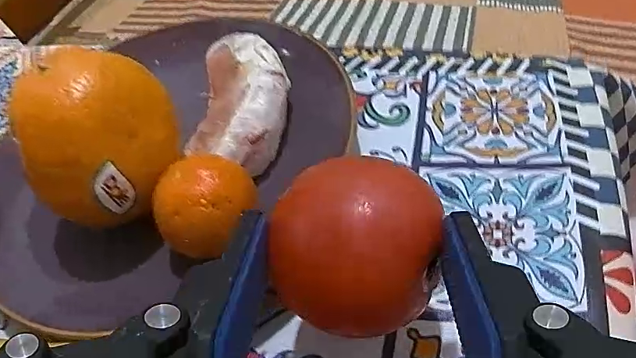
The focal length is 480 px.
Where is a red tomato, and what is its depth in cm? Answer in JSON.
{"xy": [358, 247], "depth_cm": 10.4}
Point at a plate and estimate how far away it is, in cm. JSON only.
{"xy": [69, 278], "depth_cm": 15.7}
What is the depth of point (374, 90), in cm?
24.2
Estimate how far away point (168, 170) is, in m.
0.156
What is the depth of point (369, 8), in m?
0.662
